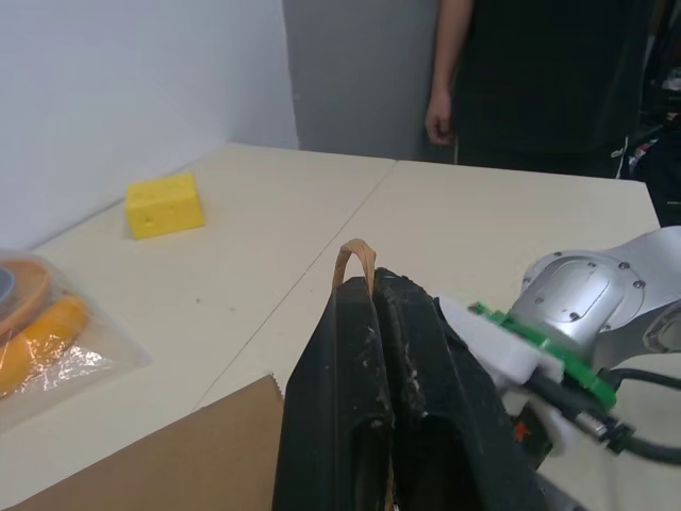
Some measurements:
[request] Find the distance between the spot at pixel 584,376 and the camera.
A. 32.1 cm
B. 19.2 cm
[reply] B.
[request] Find the distance between the spot at pixel 245,338 and the camera.
A. 42.3 cm
B. 72.4 cm
[reply] A.
[request] Find the distance between the spot at pixel 304,360 and the camera.
A. 14.2 cm
B. 6.9 cm
[reply] B.
